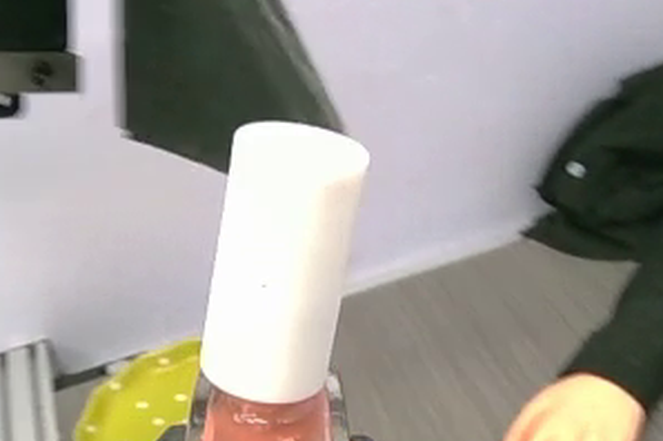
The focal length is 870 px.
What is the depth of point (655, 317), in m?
0.697
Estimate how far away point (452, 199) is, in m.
0.899
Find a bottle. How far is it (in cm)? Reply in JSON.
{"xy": [268, 437], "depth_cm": 10.6}
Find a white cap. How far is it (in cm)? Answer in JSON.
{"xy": [297, 177], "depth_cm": 9.4}
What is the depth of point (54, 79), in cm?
20.6
